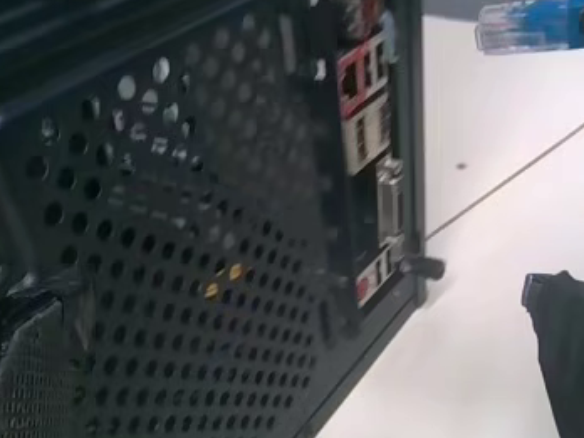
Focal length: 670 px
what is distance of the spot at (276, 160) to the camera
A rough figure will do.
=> ~190 millimeters.
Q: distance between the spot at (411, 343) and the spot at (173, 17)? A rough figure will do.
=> ~192 millimeters.
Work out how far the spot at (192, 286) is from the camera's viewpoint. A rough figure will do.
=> ~174 millimeters.
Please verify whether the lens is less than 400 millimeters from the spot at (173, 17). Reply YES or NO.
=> YES.
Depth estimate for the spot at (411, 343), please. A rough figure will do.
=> ~291 millimeters.
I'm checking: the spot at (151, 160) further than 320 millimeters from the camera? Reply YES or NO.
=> NO.
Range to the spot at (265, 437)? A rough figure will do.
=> ~220 millimeters.
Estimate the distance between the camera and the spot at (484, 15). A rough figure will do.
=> ~173 millimeters.
